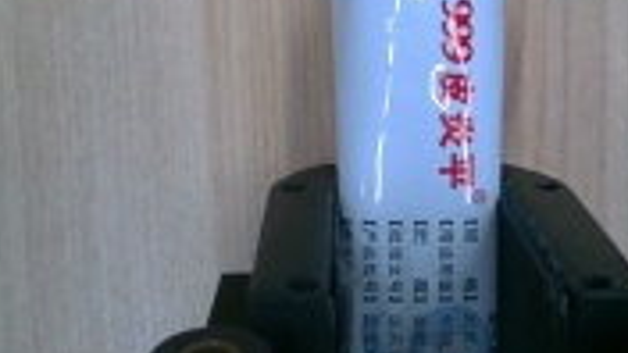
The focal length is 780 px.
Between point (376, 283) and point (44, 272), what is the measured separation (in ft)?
0.193

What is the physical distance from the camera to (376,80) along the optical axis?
0.241 ft

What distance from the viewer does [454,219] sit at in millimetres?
75

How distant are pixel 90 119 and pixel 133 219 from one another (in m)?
0.016

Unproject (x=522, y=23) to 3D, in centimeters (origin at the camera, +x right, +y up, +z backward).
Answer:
(2.9, 2.2, -10.8)

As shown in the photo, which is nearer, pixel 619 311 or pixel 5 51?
pixel 619 311

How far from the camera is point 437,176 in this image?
0.243 feet

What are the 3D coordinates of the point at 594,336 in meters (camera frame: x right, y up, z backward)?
(0.024, -0.014, -0.066)

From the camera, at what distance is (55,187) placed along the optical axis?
0.113 metres

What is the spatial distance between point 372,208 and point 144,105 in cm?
4.9

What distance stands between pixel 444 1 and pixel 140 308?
66 millimetres

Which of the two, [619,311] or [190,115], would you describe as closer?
[619,311]

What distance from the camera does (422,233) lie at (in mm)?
75

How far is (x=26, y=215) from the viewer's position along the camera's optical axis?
0.114 meters

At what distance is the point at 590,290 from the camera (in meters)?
0.065

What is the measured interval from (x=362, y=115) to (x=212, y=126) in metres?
0.042

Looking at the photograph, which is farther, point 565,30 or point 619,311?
point 565,30

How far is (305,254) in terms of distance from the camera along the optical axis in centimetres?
7.3

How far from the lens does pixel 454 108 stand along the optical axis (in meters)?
0.073

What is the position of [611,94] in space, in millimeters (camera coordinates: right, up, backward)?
(42, 12, -108)
